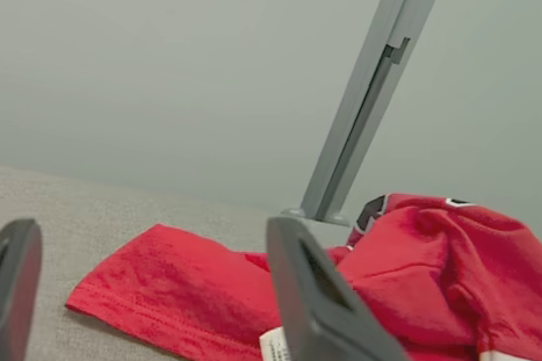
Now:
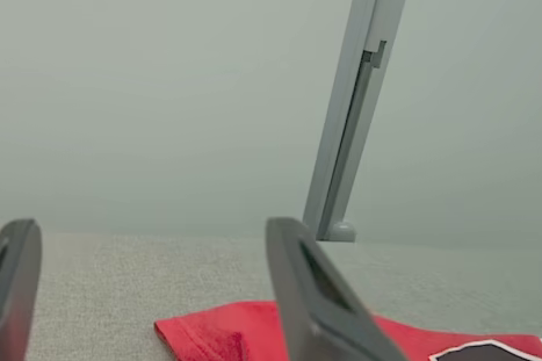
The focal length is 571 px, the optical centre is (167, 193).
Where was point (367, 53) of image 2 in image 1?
[389, 49]
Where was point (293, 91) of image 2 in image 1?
[310, 75]
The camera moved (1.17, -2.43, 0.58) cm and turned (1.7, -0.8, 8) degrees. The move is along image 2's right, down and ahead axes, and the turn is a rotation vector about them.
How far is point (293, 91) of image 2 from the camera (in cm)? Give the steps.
Same point in image 1: (310, 75)
Lens distortion: small
Without the rotation = (310, 75) rotated by (-1.7, 0.8, -8) degrees = (301, 73)
Shift in y = 73 - 91 = -18 px
Pixels from centre = 73 - 193 = -120 px
Depth = (focal length * move down - pixels from centre * move ahead) / shift = (571 * (-2.43) - (-120) * 0.58) / (-18) = (-1387.53 - (-69.6)) / (-18) = -1317.93 / (-18) = 73.2 cm
